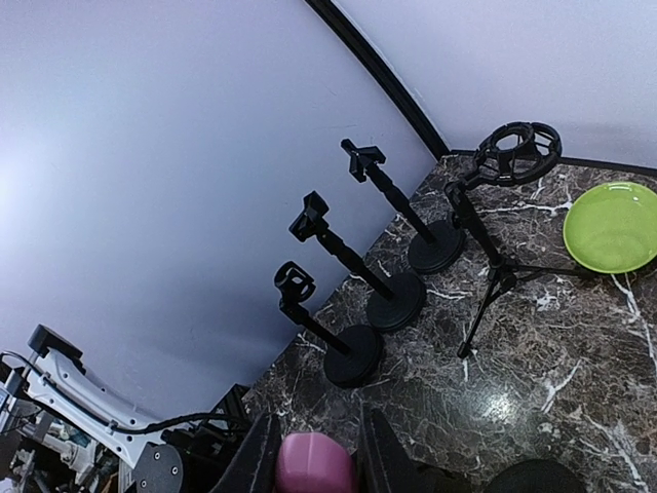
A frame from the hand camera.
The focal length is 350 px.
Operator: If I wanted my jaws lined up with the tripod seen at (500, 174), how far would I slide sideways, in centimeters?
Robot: 17.2 cm to the right
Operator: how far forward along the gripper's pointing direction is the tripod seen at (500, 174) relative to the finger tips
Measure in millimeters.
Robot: 242 mm
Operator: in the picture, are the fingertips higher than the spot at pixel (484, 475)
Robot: yes
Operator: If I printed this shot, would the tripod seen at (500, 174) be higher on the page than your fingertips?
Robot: yes
